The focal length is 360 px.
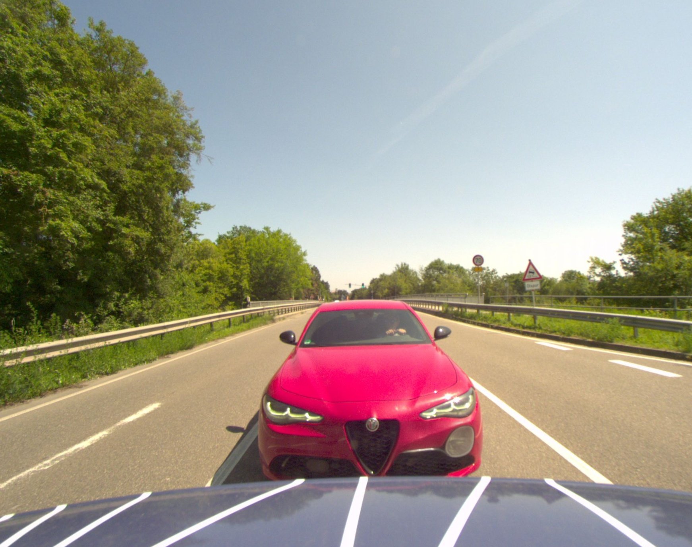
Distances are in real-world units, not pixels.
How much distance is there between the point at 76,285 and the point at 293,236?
61.0m

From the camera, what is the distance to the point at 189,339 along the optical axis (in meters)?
11.5

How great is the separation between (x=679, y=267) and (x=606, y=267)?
28.6 feet

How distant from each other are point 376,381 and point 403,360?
2.62 ft

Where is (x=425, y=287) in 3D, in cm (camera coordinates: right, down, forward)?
(1702, 297, 7542)

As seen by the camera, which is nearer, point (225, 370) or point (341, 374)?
point (341, 374)

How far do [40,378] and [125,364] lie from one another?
1.96 metres

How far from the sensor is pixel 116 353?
865 cm

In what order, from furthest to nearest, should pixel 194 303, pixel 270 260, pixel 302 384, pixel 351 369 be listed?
1. pixel 270 260
2. pixel 194 303
3. pixel 351 369
4. pixel 302 384

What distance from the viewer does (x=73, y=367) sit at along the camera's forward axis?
751cm

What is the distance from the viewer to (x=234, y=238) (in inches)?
2961

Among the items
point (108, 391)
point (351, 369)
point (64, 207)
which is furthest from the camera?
point (64, 207)

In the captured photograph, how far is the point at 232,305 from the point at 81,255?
47.1 metres

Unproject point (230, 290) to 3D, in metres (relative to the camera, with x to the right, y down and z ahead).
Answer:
(-17.95, 2.72, 57.77)

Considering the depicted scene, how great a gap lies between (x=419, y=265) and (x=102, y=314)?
67662mm

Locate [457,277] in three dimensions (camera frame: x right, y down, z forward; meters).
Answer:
(21.89, 0.90, 69.07)

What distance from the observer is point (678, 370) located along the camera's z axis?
21.3 ft

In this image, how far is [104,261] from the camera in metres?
12.9

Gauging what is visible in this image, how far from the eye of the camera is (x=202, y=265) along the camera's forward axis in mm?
56315

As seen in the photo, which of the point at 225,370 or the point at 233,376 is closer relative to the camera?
the point at 233,376

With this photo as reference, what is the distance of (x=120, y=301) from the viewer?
1382cm

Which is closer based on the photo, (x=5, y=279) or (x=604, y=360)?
(x=604, y=360)

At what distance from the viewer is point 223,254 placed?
60.5 metres
